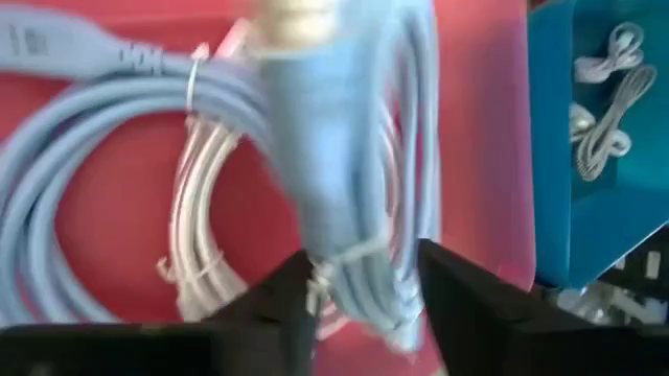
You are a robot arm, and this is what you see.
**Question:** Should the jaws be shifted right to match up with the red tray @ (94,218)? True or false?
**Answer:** False

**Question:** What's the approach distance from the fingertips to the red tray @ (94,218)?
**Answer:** 2.8 cm

